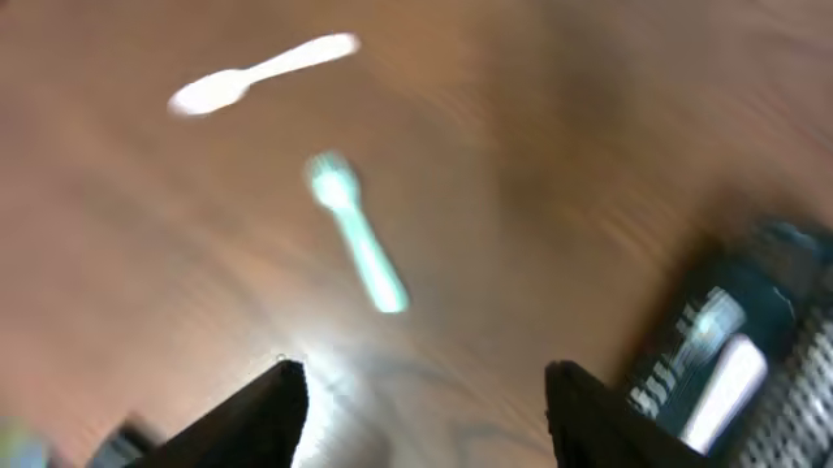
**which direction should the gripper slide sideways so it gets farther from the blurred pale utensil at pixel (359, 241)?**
right

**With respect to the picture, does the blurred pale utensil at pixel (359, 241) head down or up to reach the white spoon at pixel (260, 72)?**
up

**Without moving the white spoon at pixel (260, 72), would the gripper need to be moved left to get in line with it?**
Yep

